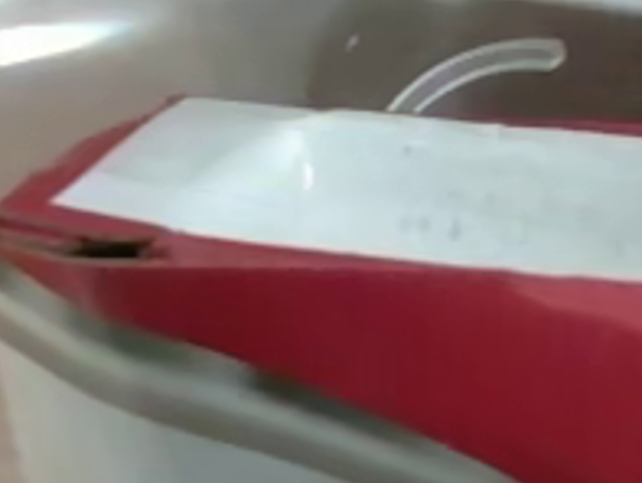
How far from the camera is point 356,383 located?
54 millimetres

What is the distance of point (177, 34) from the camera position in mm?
132

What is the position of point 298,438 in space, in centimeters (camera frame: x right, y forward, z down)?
(-0.1, 5.5, 1.0)

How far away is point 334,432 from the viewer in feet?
0.180

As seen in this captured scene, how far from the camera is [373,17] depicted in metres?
0.125

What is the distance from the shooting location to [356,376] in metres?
0.054

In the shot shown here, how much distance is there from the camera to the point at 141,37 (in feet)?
0.439

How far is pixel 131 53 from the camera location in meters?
0.135

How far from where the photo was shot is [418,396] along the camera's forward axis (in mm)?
54

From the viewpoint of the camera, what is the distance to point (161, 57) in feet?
0.439
